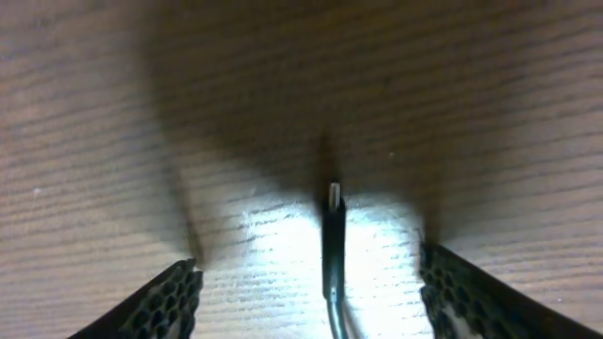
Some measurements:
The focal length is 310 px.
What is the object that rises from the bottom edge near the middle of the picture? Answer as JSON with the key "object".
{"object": "thin dark rod-like item with a paler tip"}

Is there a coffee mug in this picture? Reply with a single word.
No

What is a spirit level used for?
A spirit level is used to check whether a surface is perfectly horizontal or vertical.

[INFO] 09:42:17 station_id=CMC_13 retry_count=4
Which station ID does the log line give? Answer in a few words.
CMC_13

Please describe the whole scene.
A close-up view looks down on a brown wood-grain surface with a soft shadow and a patch of bright reflected light. A thin dark object with a paler tip extends up from the bottom edge. Two blurry dark shapes, probably the gripper's fingers, come in from the lower corners.

